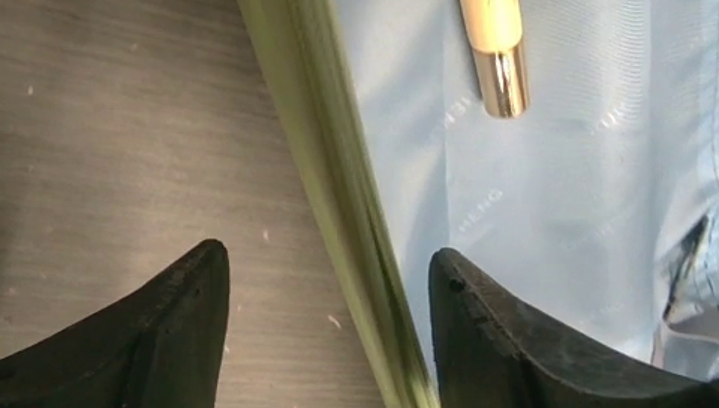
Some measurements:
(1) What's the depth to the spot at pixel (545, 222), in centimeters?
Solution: 28.6 cm.
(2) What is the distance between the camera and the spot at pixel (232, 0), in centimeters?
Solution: 19.9 cm from the camera.
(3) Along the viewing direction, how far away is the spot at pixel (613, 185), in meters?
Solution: It's 0.293 m away.
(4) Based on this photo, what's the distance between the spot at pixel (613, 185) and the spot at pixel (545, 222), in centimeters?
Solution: Around 3.7 cm.
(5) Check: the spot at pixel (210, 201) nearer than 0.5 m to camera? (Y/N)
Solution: Y
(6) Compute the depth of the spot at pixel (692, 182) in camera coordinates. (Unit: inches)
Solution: Approximately 12.8 in.
